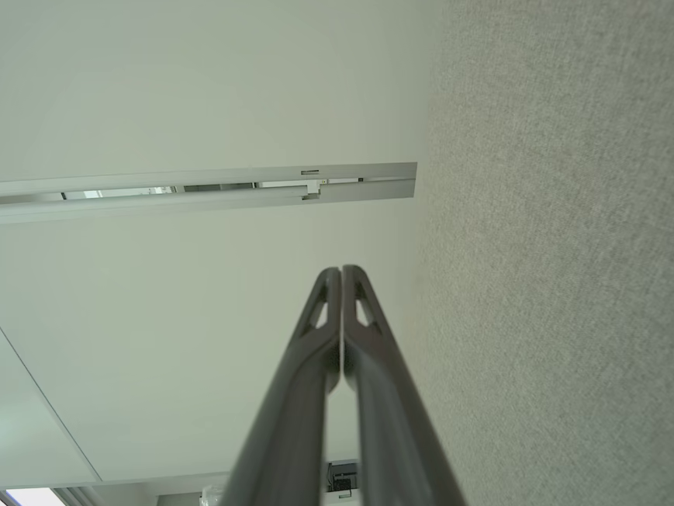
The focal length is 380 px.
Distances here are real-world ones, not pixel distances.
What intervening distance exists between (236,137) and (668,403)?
0.704 m

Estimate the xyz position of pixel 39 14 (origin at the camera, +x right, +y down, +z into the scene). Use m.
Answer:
(-0.474, -0.380, 0.565)

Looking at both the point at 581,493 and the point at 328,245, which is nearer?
the point at 581,493

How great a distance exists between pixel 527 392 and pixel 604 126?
15.2 centimetres

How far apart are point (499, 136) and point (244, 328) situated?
832mm

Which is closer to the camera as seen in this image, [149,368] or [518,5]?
[518,5]

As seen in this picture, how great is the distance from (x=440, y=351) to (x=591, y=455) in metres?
0.185

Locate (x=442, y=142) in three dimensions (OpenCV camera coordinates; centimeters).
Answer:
(9.2, -9.8, 33.7)

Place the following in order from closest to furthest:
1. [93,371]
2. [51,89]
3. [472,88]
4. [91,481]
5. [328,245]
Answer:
[472,88]
[51,89]
[328,245]
[93,371]
[91,481]

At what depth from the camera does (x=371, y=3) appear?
2.011ft

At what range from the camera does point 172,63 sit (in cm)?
62.8

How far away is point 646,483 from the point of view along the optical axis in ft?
0.502

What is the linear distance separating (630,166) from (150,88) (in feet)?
2.329

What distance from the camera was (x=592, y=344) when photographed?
0.577 feet

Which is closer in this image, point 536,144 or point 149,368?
point 536,144

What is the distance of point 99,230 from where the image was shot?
0.770 metres

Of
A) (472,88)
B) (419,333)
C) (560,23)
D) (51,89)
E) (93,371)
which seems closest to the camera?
(560,23)

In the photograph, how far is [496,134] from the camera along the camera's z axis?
0.241m

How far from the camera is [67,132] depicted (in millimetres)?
664

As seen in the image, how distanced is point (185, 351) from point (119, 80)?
2.119ft

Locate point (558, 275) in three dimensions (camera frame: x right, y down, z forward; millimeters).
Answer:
(111, 11, 195)

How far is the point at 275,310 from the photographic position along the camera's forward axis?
93.4 centimetres

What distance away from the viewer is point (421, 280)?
418 millimetres
